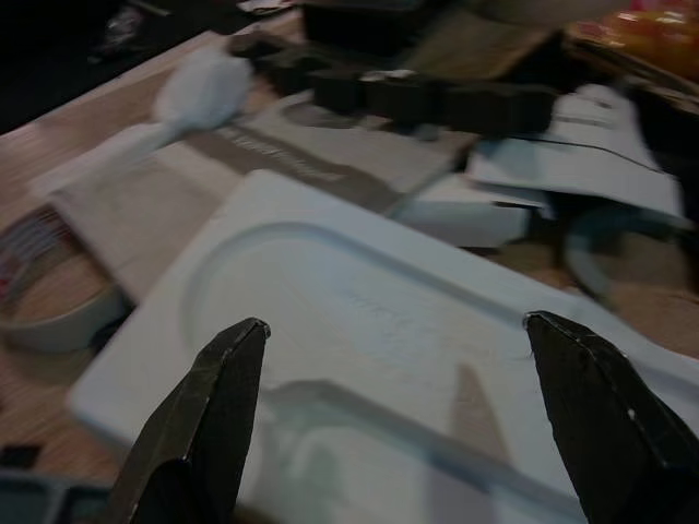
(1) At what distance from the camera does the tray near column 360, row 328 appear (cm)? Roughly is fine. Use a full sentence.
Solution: Relative to the camera, the tray near column 360, row 328 sits at a depth of 15 cm.
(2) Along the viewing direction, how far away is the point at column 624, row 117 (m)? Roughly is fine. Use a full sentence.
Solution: The point at column 624, row 117 is at a depth of 0.22 m.
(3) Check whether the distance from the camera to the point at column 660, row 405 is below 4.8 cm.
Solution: no
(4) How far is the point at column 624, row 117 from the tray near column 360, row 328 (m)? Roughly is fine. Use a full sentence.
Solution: The vector from the point at column 624, row 117 to the tray near column 360, row 328 has a length of 0.18 m.
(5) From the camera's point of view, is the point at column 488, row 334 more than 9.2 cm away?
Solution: yes
